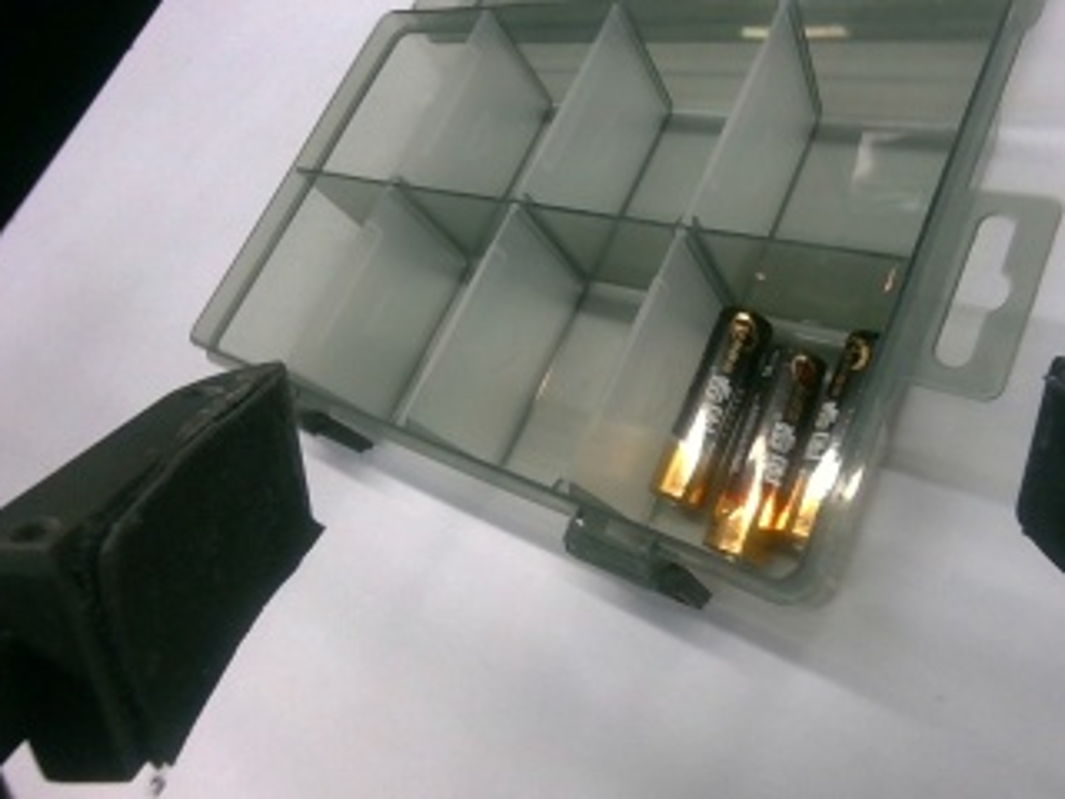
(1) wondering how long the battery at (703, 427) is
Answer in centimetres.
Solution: 4.8 centimeters
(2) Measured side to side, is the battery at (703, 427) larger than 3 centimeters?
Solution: No
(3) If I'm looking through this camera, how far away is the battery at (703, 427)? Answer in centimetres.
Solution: 17.0 centimeters
